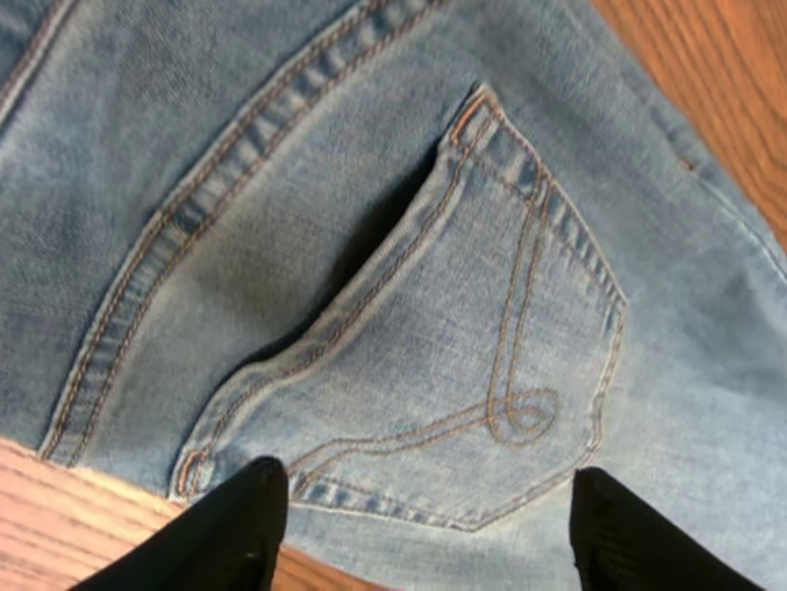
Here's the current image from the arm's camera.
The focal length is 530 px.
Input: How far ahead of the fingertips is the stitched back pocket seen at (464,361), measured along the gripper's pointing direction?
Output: 5 inches
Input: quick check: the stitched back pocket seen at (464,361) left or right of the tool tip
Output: right
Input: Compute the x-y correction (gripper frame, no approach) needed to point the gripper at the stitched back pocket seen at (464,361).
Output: 1 inch to the right, 2 inches down
